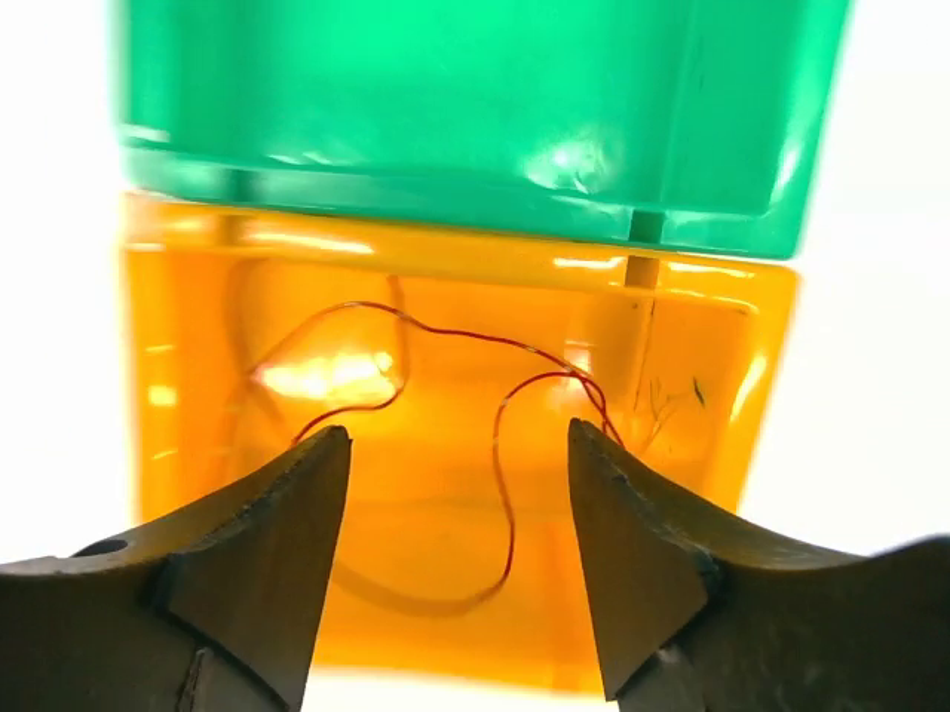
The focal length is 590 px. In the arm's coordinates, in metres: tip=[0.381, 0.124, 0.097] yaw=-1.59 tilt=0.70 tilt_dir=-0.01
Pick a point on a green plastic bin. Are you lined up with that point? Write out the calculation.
Green plastic bin: pixel (641, 122)
Where the gripper would land, going straight down: (465, 382)
Offset right in the image ≈ 0.060 m
Offset up in the image ≈ 0.088 m
Image right, in the arm's axes = (cos(yaw), sin(yaw)) = (cos(-1.59), sin(-1.59)) = (-0.019, -1.000)
Image up, in the arm's axes = (-sin(yaw), cos(yaw)) = (1.000, -0.019)
Move = offset right · image right + offset up · image up = 0.060 · (-0.019, -1.000) + 0.088 · (1.000, -0.019) = (0.087, -0.062) m
Target = tip + move = (0.381, 0.124) + (0.087, -0.062) = (0.468, 0.062) m
Length of the move = √(0.087² + (-0.062)²) = 0.107 m
Lined up (within 0.02 m)? 0.107 ≥ 0.02, so no
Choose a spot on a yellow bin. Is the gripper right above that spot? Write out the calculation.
Yellow bin: pixel (272, 318)
Where the gripper would land, going straight down: (465, 382)
Offset right in the image ≈ -0.067 m
Offset up in the image ≈ 0.024 m
Image right, in the arm's axes = (cos(yaw), sin(yaw)) = (cos(-1.59), sin(-1.59)) = (-0.019, -1.000)
Image up, in the arm's axes = (-sin(yaw), cos(yaw)) = (1.000, -0.019)
Move = offset right · image right + offset up · image up = -0.067 · (-0.019, -1.000) + 0.024 · (1.000, -0.019) = (0.025, 0.067) m
Target = tip + move = (0.381, 0.124) + (0.025, 0.067) = (0.406, 0.191) m
Length of the move = √(0.025² + 0.067²) = 0.072 m
Lined up (within 0.02 m)? 0.072 ≥ 0.02, so no
